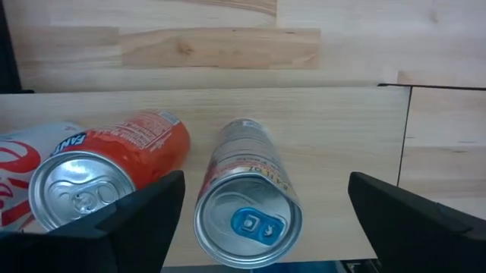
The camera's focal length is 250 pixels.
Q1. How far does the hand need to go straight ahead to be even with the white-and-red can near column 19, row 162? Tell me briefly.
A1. The white-and-red can near column 19, row 162: 1.6 in.

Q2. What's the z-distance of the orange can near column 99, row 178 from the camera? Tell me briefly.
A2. Looks like 4.7 in.

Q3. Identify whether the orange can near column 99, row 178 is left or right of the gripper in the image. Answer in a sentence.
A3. It's left for the orange can near column 99, row 178.

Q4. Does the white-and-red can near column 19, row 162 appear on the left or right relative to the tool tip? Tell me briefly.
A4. Easy: left.

